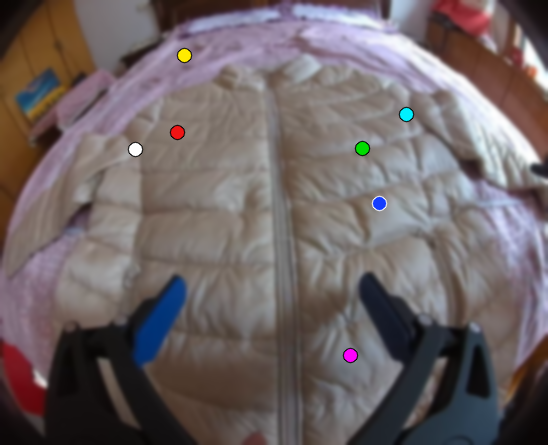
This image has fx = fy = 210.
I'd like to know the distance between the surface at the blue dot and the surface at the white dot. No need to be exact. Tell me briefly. 28 cm or so.
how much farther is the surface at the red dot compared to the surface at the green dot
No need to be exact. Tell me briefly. It's 5 cm farther away.
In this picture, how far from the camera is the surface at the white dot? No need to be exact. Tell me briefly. Close to 21 cm.
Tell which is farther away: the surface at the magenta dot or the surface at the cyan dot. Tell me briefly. The surface at the cyan dot, by depth.
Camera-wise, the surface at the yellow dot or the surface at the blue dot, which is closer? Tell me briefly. Should be the surface at the blue dot.
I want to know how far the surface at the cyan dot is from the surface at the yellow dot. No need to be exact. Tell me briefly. Just about 84 cm.
